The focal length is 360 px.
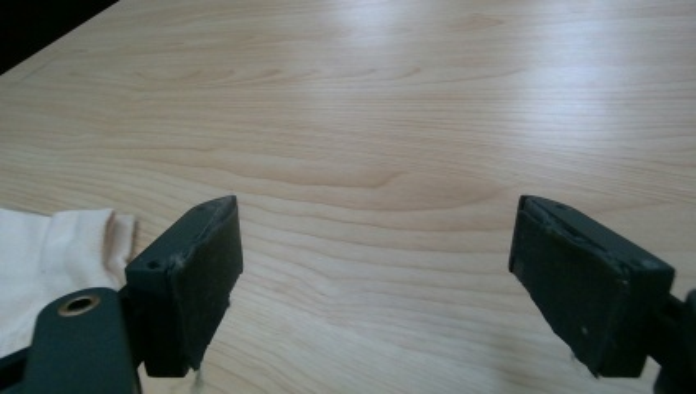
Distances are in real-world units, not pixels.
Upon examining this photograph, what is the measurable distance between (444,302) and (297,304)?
0.198 ft

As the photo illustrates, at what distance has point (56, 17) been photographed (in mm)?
587

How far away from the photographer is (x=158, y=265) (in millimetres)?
65

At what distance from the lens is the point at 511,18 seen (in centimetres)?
26.1

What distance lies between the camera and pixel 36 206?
25.4 cm

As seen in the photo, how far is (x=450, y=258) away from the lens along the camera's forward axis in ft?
0.489

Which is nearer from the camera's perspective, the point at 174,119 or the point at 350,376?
the point at 350,376

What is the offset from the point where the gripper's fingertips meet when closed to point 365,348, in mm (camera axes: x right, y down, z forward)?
(-2, 51, 21)

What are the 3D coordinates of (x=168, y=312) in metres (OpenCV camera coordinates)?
(-0.032, 0.021, 0.064)

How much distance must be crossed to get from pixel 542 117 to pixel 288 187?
0.142 meters

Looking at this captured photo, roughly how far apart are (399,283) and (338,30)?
254 millimetres

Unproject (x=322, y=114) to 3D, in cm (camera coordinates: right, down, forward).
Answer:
(-1.7, -5.5, 23.9)

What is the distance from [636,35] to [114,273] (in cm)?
32.4

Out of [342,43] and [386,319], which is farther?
[342,43]

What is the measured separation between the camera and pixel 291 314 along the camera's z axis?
0.150 m

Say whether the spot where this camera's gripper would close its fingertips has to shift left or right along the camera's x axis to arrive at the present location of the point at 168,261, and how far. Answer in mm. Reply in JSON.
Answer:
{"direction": "left", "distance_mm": 42}

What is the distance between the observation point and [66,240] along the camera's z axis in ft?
0.614

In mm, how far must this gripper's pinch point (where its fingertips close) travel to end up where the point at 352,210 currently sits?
67

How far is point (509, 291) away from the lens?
0.440 feet

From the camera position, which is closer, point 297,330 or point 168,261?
point 168,261

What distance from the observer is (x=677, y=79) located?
0.183 m

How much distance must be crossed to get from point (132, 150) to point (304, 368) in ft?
0.743

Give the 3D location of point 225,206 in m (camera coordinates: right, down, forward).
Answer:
(-0.031, 0.002, 0.091)

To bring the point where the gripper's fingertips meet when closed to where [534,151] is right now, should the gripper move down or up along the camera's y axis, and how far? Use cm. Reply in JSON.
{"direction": "up", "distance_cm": 2.9}

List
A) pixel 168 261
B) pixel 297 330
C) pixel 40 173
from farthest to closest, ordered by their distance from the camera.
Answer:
pixel 40 173, pixel 297 330, pixel 168 261

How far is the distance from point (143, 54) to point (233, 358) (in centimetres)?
39.5

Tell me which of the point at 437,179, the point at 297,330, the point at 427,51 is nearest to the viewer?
the point at 297,330
